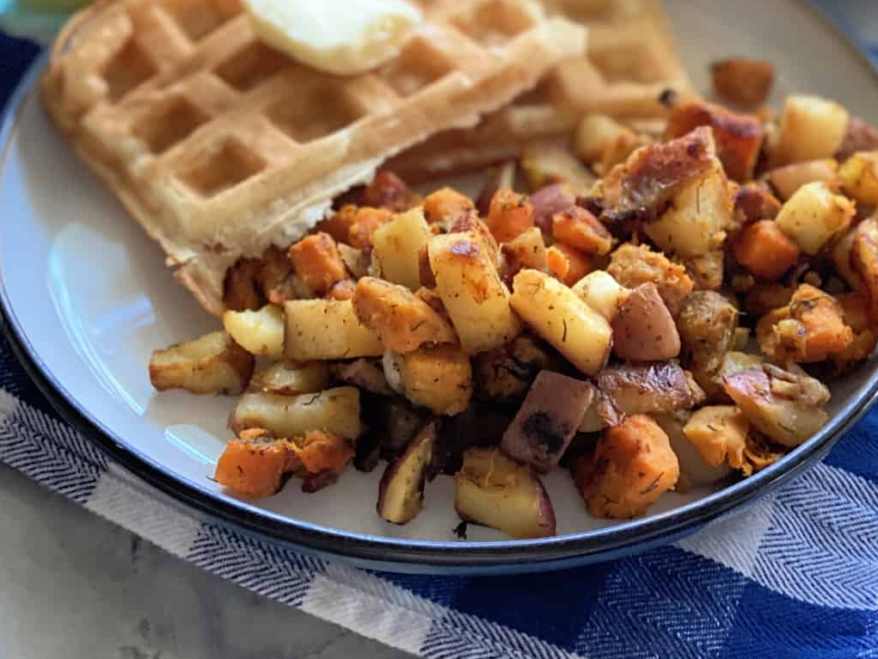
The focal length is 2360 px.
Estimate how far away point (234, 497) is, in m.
0.58
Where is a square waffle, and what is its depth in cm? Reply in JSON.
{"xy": [269, 109], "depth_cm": 68.2}
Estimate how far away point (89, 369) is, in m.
0.62
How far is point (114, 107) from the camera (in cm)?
67.6
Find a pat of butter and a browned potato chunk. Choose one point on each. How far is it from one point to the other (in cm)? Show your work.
Pat of butter: pixel (328, 9), depth ≈ 67.8 cm
Browned potato chunk: pixel (301, 414), depth ≈ 58.9 cm
Gap across the image ≈ 10.2 cm
Depth gap = 67.8 - 58.9 = 8.9 cm
Distance = √(gap across the image² + depth gap²) = √(10.2² + 8.9²) = 13.5 cm
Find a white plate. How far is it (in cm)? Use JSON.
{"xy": [136, 304], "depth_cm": 64.3}
